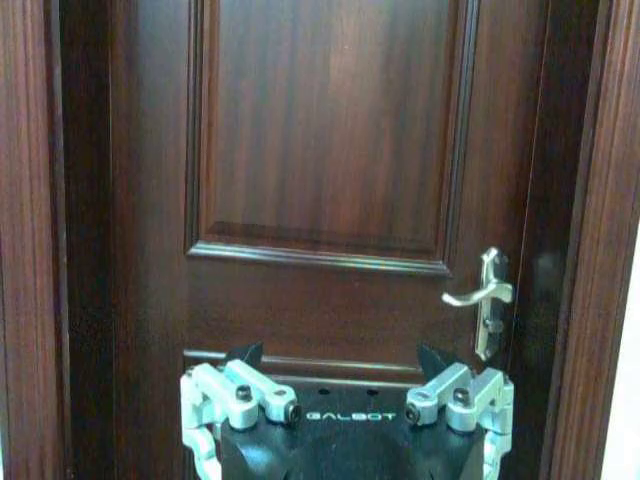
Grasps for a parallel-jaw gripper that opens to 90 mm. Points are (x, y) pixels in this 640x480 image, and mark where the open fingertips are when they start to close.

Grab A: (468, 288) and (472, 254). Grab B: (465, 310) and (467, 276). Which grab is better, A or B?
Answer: B

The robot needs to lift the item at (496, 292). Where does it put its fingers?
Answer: [[470, 310], [472, 270]]

